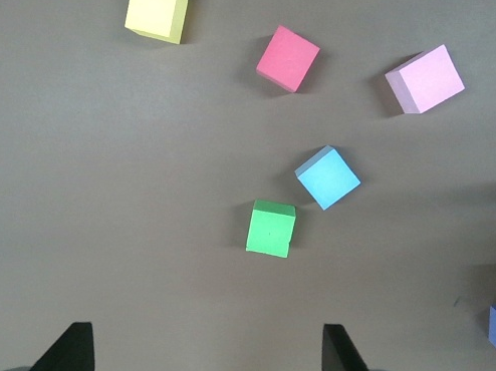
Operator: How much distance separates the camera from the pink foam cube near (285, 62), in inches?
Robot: about 19.4in
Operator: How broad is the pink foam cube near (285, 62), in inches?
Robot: about 2.3in
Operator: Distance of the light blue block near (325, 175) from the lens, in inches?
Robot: about 20.4in
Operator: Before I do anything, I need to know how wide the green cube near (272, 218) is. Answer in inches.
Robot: about 2.3in
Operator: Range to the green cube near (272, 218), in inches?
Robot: about 21.1in
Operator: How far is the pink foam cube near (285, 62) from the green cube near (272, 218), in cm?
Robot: about 20.5cm
